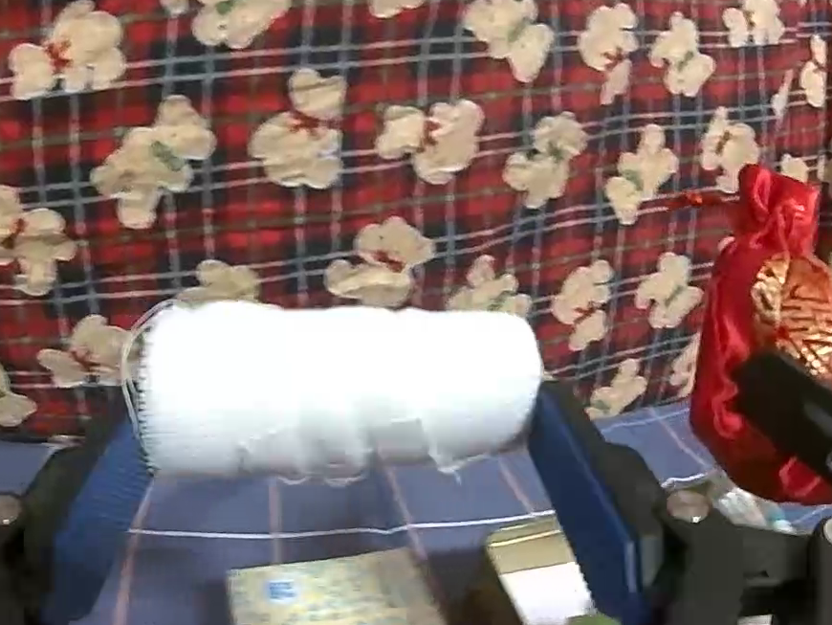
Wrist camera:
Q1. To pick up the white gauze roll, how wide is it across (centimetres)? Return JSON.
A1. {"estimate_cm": 3.4}

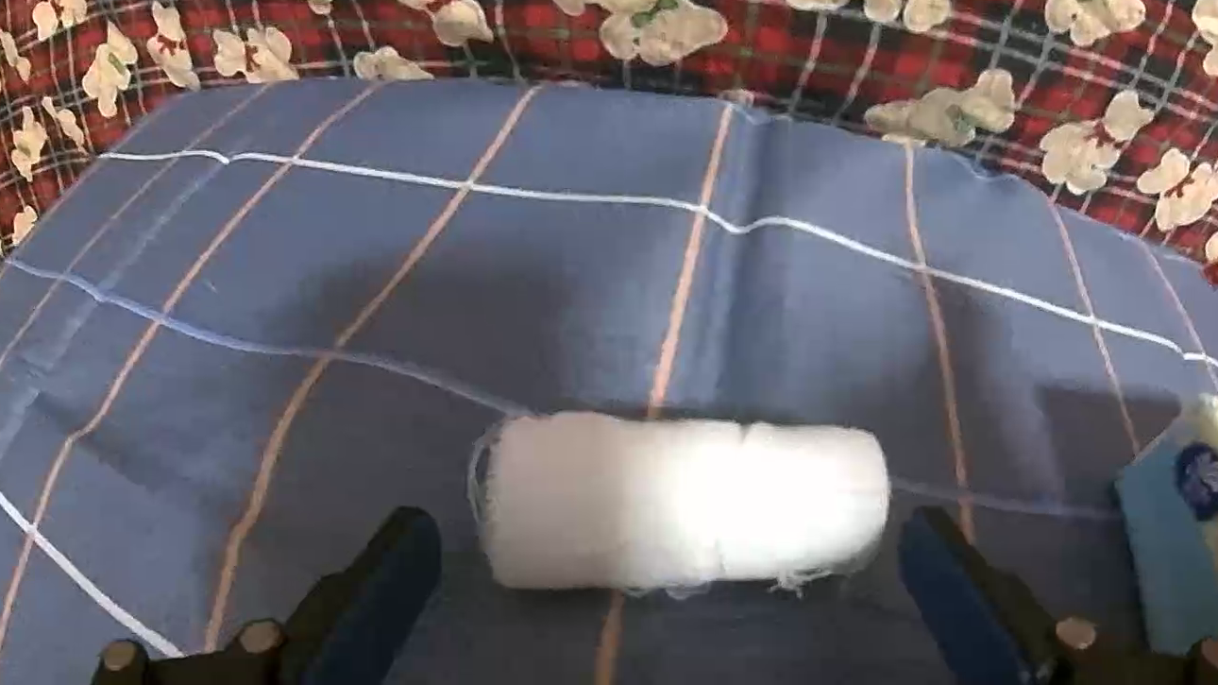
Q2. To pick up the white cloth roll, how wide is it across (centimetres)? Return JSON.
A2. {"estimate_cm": 3.3}

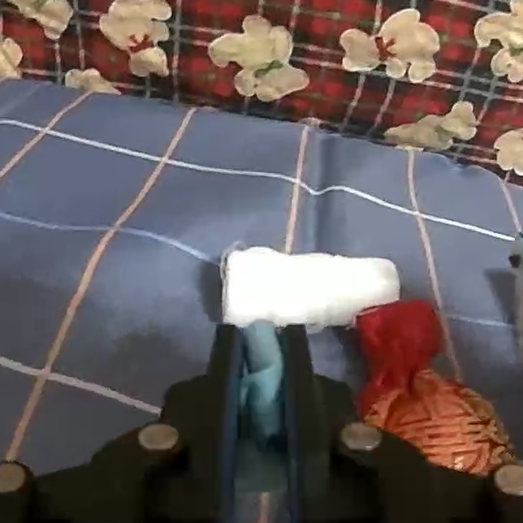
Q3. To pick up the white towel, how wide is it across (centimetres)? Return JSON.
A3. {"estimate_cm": 3.2}

